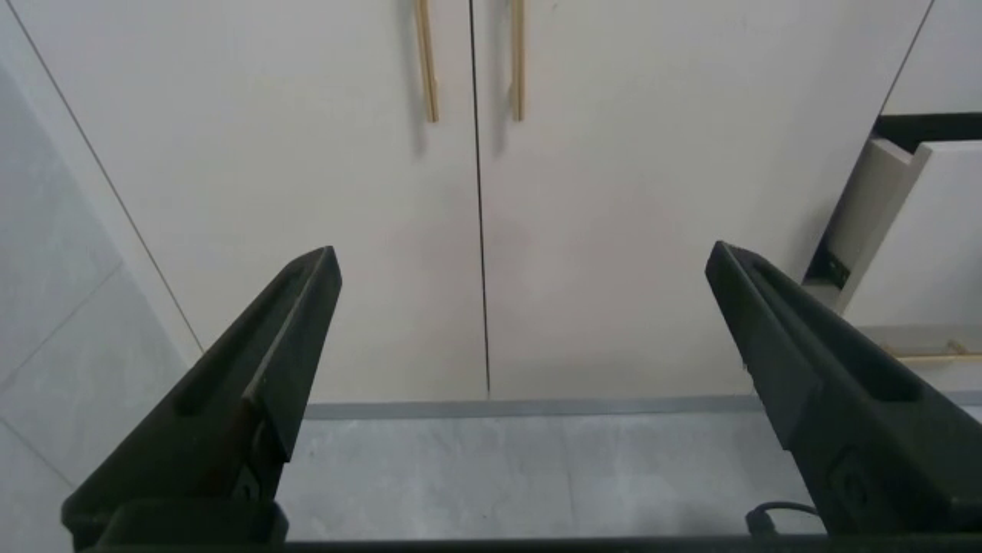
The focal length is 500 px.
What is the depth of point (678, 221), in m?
0.568
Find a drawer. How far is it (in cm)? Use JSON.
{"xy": [898, 258], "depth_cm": 49.9}
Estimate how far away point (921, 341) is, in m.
0.612
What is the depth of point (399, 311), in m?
0.655
